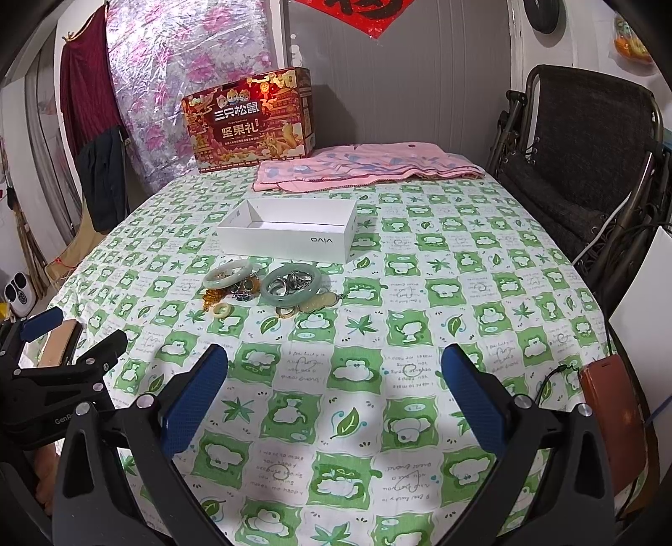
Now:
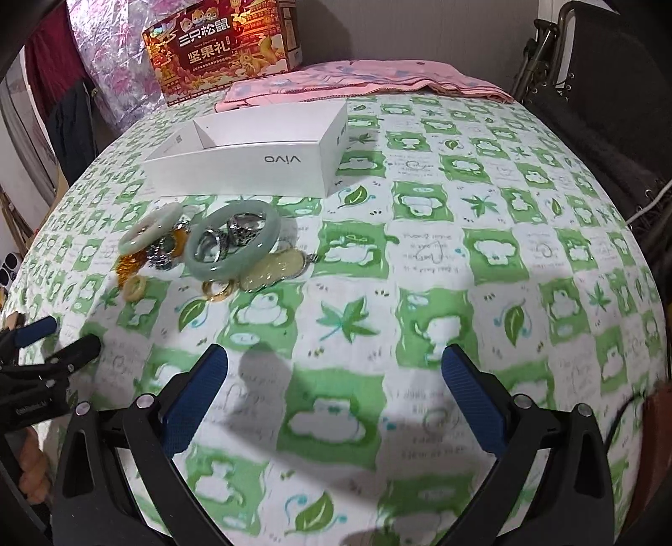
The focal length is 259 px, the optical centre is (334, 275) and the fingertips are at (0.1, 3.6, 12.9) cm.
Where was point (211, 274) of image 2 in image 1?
[280, 303]
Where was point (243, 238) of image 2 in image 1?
[299, 284]
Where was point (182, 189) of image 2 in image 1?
[245, 251]
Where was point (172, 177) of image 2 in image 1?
[240, 242]
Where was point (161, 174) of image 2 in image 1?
[230, 239]
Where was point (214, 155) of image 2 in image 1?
[273, 232]
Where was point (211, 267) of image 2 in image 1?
[279, 300]
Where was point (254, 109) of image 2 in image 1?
[293, 198]
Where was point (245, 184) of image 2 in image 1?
[294, 253]
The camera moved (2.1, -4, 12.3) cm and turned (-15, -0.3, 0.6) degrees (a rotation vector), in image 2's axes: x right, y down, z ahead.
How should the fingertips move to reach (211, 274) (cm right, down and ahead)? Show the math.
In image 1: (280, 303)
Lens distortion: too large to triangulate
Depth by eye ~ 14.0 cm
Right of the camera ~ -7.3 cm
Down from the camera ~ -0.1 cm
Offset = (right, down, depth) - fingertips = (-7.3, -0.1, 14.0) - (0.1, 3.6, 12.9) = (-7.4, -3.7, 1.1) cm
Between the fingers? no
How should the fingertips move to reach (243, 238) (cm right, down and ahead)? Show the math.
In image 1: (299, 284)
Lens distortion: too large to triangulate
Depth by eye ~ 16.0 cm
Right of the camera ~ -5.9 cm
Down from the camera ~ -2.4 cm
Offset = (right, down, depth) - fingertips = (-5.9, -2.4, 16.0) - (0.1, 3.6, 12.9) = (-6.0, -6.0, 3.1) cm
Between the fingers? no
